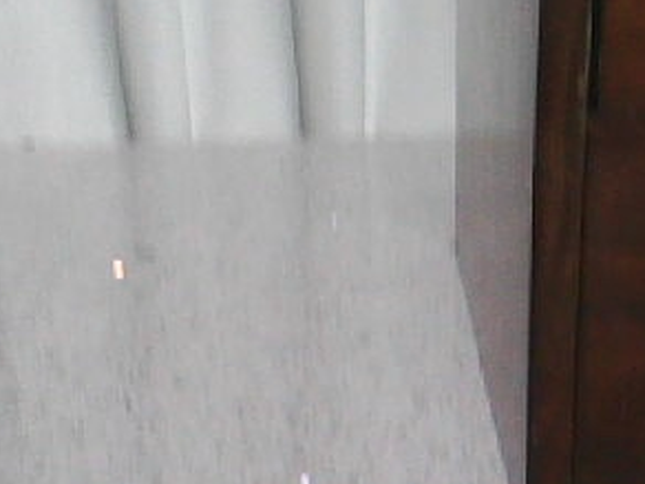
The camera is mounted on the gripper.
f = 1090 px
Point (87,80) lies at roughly 80.8 cm from the camera.
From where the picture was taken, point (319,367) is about 42.6 cm away.
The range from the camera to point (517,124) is 29.7 cm.
